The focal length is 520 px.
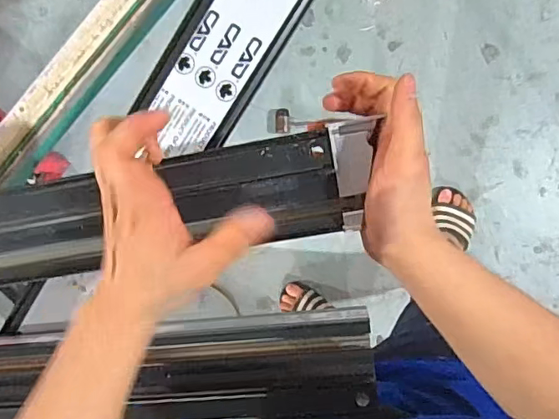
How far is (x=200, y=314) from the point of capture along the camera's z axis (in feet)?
4.365

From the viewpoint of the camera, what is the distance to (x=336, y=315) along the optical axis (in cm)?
42.4

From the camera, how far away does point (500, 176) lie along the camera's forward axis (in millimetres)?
1339

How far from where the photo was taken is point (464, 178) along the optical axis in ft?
4.453

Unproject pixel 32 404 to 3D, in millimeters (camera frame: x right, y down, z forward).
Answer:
(-167, 132, 347)

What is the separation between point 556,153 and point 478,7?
421 millimetres

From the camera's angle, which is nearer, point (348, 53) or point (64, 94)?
point (64, 94)

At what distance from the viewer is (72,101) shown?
1.735 ft

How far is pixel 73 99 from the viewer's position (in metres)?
0.530

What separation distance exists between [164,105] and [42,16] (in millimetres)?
1211

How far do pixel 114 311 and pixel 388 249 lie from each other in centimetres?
19.7

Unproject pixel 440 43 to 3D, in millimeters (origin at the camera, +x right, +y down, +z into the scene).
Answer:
(405, -416, 1337)

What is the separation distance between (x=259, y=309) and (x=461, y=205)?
22.92 inches

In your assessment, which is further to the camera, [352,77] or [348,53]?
[348,53]

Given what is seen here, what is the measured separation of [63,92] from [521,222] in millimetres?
1184

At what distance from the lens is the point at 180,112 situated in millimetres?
452

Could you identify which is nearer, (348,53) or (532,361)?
(532,361)

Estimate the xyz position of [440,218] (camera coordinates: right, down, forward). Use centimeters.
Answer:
(40.1, 2.4, 131.2)

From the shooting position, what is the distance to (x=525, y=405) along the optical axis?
365 millimetres

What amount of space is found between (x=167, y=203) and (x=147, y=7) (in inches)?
10.91

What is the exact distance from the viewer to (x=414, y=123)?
1.175 ft

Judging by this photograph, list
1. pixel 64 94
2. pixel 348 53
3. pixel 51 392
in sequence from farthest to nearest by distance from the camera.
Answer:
1. pixel 348 53
2. pixel 64 94
3. pixel 51 392

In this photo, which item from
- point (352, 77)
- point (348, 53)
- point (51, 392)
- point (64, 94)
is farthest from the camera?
point (348, 53)
